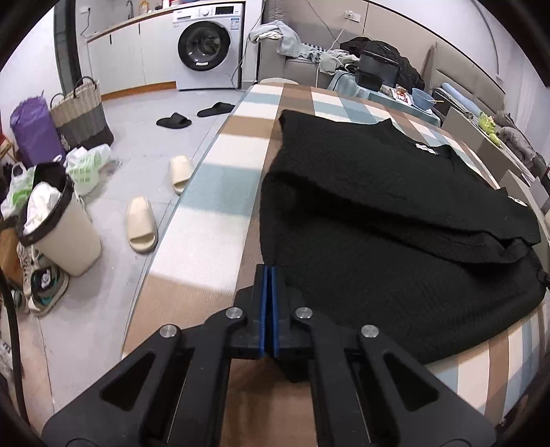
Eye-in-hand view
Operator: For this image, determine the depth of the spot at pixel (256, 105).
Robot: ~39 cm
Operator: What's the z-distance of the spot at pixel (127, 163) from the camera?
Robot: ~112 cm
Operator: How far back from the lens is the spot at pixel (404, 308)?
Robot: ~13 cm
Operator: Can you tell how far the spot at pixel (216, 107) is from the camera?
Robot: ~155 cm
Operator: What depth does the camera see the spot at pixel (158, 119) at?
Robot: ~149 cm
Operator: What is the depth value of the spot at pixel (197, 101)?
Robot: ~172 cm
